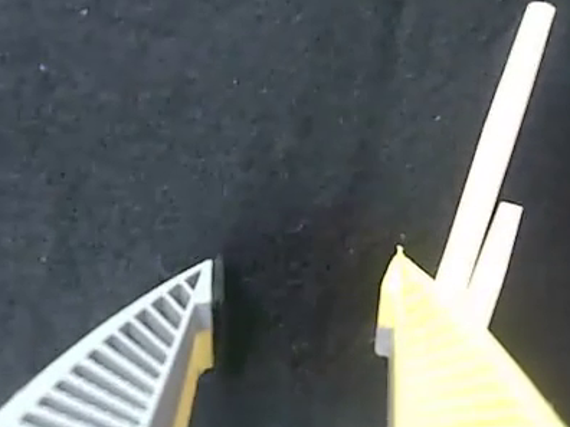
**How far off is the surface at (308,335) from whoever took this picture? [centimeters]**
14.3 cm

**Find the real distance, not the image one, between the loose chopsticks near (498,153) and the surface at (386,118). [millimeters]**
24 mm

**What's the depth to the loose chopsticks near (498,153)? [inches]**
5.3 in

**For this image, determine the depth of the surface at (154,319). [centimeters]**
11.1 cm

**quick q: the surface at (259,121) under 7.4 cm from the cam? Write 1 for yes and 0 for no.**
0

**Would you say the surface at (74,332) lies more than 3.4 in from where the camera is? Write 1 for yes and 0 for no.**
1

